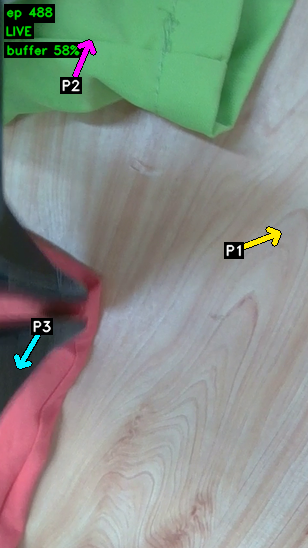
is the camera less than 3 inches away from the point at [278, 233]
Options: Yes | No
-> No
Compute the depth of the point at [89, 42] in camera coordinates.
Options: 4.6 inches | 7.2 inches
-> 4.6 inches
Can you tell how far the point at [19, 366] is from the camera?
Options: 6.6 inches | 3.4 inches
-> 3.4 inches
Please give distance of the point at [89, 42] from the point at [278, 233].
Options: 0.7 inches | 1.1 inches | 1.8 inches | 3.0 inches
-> 3.0 inches
